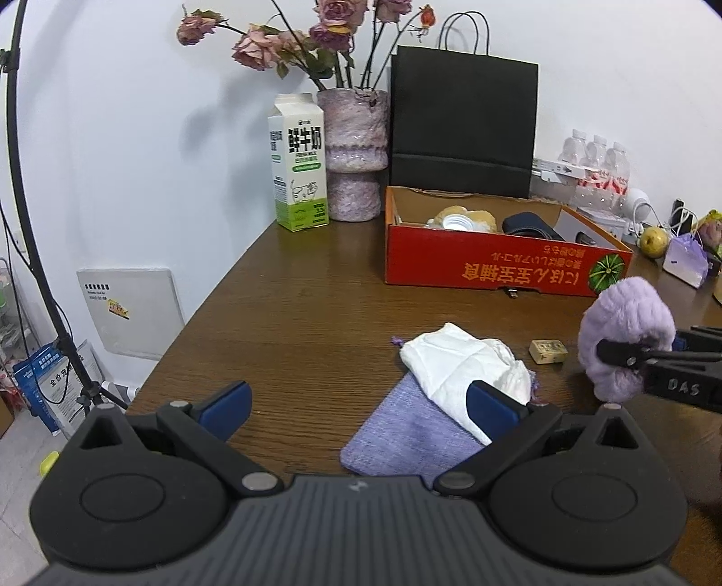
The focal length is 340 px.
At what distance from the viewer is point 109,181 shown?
0.680 metres

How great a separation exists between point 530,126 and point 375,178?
29.8 centimetres

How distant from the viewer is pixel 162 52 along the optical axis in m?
0.519

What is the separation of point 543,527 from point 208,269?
0.871 meters

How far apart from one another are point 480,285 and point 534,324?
0.267 feet

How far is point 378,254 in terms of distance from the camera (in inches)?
18.34

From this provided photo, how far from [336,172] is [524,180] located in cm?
33.8

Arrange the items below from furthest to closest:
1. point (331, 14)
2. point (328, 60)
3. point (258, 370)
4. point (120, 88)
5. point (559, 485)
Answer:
point (120, 88), point (328, 60), point (331, 14), point (258, 370), point (559, 485)

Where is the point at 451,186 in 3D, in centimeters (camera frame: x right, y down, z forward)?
(16.0, -19.9, 54.9)

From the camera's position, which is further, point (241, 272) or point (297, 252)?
point (297, 252)

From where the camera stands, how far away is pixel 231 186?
68.9 cm

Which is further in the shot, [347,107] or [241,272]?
[347,107]

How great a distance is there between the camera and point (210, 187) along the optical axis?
2.267 feet

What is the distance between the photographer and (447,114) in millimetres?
492

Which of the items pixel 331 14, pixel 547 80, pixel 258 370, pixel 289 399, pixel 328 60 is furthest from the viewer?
pixel 547 80

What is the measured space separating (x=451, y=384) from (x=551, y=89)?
0.680 meters

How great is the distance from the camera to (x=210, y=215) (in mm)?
725

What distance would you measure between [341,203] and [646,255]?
2.151 feet

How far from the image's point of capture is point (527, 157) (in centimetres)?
50.1

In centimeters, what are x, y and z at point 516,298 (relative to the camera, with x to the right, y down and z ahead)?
(18.3, -0.3, 36.2)

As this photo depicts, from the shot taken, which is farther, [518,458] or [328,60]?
[328,60]

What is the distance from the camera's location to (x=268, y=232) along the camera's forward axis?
554mm

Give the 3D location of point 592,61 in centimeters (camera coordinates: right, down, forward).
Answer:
(51.9, -53.1, 46.4)
